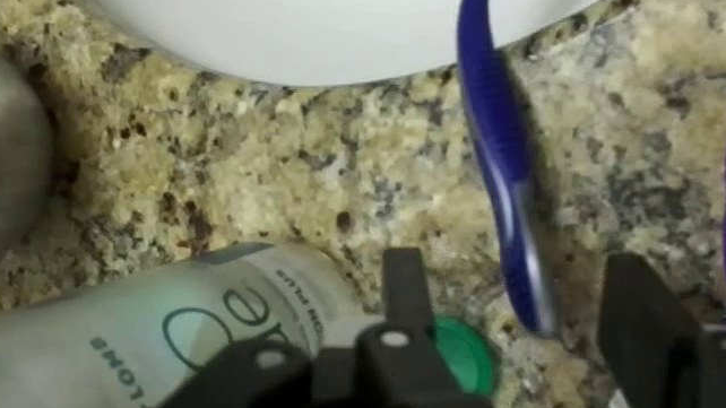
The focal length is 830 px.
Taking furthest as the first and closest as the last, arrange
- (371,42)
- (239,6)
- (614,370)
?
(239,6)
(371,42)
(614,370)

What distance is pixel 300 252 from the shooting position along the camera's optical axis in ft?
0.841

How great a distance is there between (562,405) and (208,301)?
0.100 meters

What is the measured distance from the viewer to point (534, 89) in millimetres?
223

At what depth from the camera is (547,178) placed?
0.224 metres

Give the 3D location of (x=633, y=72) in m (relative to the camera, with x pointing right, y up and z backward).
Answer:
(0.069, 0.033, -0.211)

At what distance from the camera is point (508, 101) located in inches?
8.26

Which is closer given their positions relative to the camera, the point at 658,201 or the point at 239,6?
the point at 658,201

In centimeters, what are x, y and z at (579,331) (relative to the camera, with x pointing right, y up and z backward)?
(5.9, -3.5, -22.3)

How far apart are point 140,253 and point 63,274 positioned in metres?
0.039

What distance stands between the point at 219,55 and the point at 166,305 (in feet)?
0.356

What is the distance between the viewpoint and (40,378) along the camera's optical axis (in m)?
0.162

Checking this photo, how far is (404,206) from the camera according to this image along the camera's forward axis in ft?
0.810

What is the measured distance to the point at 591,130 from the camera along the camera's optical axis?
0.712 ft

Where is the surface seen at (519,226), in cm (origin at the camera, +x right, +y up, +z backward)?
(3.9, -0.6, -20.9)

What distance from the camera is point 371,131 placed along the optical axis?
0.818 feet

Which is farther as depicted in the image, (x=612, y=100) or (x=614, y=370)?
(x=612, y=100)

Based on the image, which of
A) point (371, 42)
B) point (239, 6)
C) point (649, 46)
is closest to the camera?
point (649, 46)

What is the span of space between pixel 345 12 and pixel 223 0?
0.159 ft

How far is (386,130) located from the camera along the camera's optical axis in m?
0.247

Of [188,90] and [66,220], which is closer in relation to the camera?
[188,90]

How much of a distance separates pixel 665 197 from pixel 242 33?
0.474 feet

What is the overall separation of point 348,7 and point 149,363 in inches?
4.98
